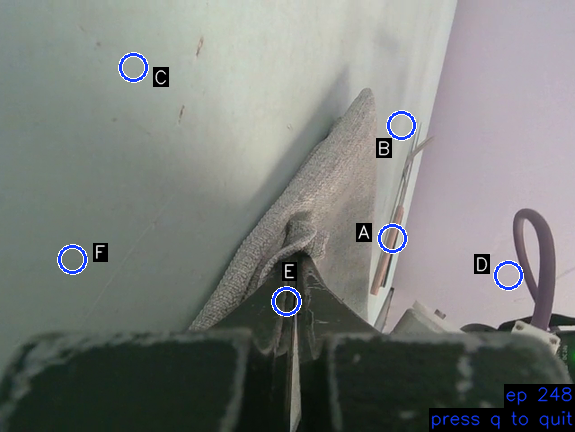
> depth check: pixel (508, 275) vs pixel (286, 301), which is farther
pixel (508, 275)
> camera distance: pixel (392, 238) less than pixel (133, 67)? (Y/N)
N
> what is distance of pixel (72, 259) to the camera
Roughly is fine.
approximately 7 centimeters
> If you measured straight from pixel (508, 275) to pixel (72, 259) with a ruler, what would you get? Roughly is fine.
approximately 79 centimeters
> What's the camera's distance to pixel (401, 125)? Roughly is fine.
approximately 37 centimeters
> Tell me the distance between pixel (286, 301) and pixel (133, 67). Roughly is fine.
approximately 6 centimeters
